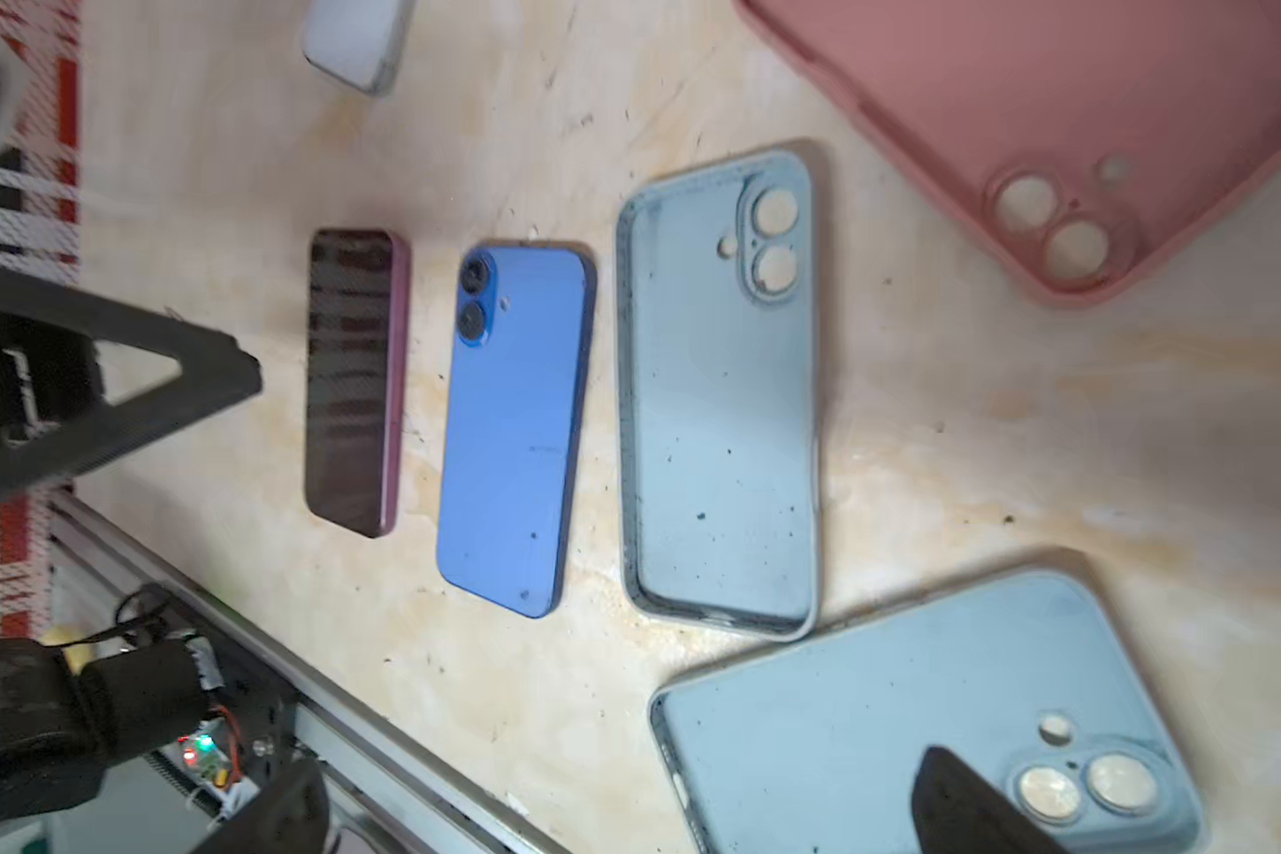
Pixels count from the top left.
How far back from the lens is the white phone seen at <357, 9>?
Options: 46 cm | 29 cm
29 cm
Camera-to-blue phone seen at <528, 288> range?
Options: 48 cm | 25 cm
25 cm
Give an estimate of the overall length of the blue phone seen at <528, 288>.
Options: 39 cm | 24 cm | 14 cm | 64 cm
14 cm
How far from the camera would you say the pink-edged phone seen at <357, 259> is?
Options: 30 cm | 10 cm | 17 cm | 52 cm
30 cm
Please compute the straight-line distance between the white phone seen at <357, 9> and the pink-edged phone seen at <357, 259>.
Options: 6 cm | 11 cm
11 cm
